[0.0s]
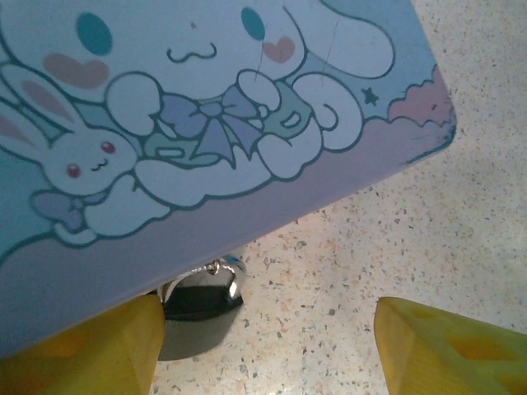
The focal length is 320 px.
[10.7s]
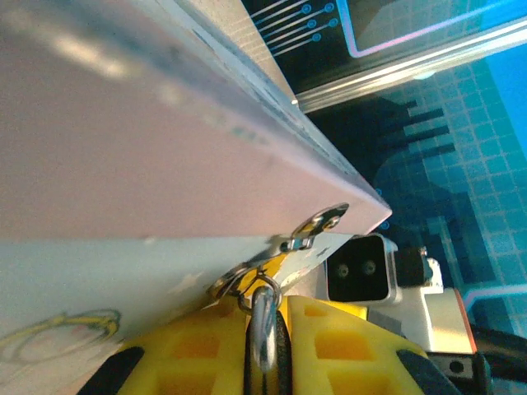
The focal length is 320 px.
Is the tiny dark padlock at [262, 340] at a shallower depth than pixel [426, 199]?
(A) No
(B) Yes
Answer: B
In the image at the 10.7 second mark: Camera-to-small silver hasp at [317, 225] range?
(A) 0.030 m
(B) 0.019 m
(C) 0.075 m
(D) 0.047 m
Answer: C
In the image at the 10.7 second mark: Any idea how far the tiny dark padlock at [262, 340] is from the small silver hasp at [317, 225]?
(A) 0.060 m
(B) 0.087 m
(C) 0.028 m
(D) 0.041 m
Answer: C
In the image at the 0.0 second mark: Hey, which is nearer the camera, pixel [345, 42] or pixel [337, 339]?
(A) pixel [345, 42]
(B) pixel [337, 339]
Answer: A
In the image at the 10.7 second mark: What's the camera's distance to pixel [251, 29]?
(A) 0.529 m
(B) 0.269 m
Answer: A
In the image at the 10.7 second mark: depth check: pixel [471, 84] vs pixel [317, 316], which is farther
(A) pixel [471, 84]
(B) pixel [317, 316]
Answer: A
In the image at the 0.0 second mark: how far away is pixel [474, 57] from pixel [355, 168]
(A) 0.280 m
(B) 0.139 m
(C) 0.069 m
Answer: A
